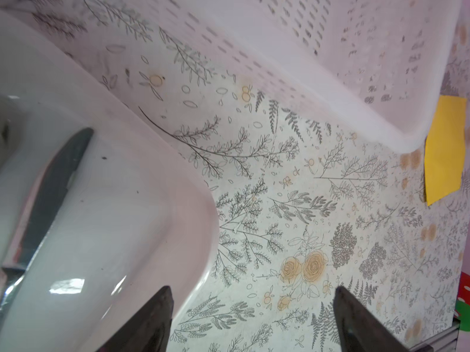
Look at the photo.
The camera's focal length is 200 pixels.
**how far forward along the approach axis is the dark knife seen at column 52, row 194 relative to the finger tips**
Roughly 52 mm

**Report the dark knife seen at column 52, row 194's offset above or below the gripper's aim line in the end effector's frame.**
24 mm up

**Given the gripper's current pointing direction, how far ahead of the fingertips is the tray seen at column 132, row 212?**
Roughly 66 mm

**How much do the fingers need to go left or right to get in line with the tray seen at column 132, row 212?**
92 mm to the left

